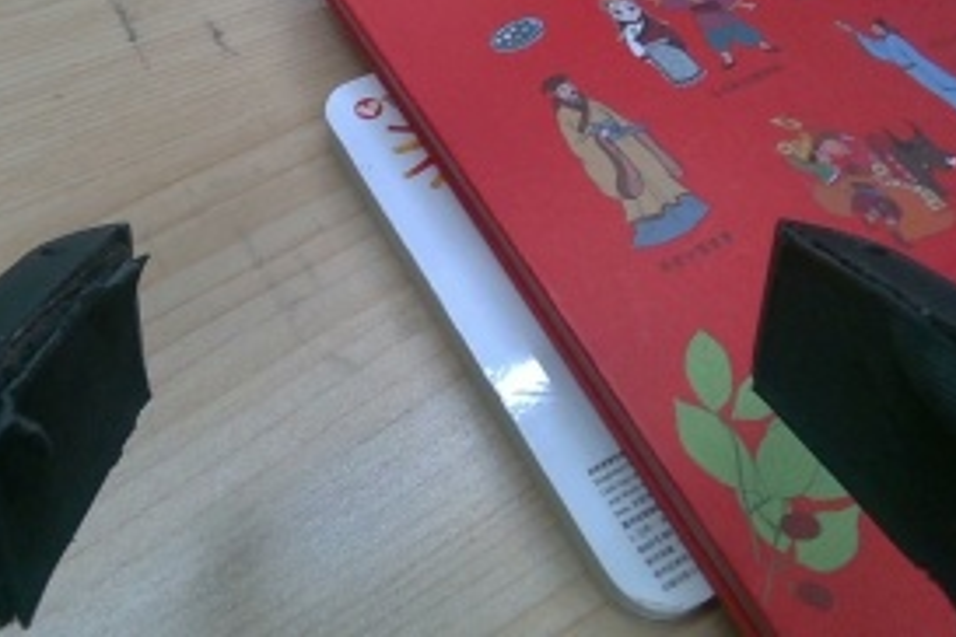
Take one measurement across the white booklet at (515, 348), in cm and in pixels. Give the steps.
Actual size ≈ 1.4 cm
Edges: (482, 371), (541, 332)
Size in the image = √((541 - 482)² + (371 - 332)²) = 71 px
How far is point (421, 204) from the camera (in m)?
0.164
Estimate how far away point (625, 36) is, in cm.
17.7
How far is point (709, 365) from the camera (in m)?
0.132
